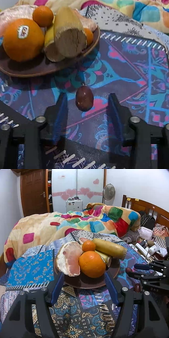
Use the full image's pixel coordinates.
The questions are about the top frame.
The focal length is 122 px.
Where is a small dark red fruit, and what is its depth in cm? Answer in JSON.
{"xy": [84, 98], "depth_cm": 12.7}
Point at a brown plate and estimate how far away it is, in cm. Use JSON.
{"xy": [35, 69], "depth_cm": 15.9}
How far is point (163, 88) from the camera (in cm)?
13.6
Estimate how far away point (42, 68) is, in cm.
15.9
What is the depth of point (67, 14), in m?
0.137
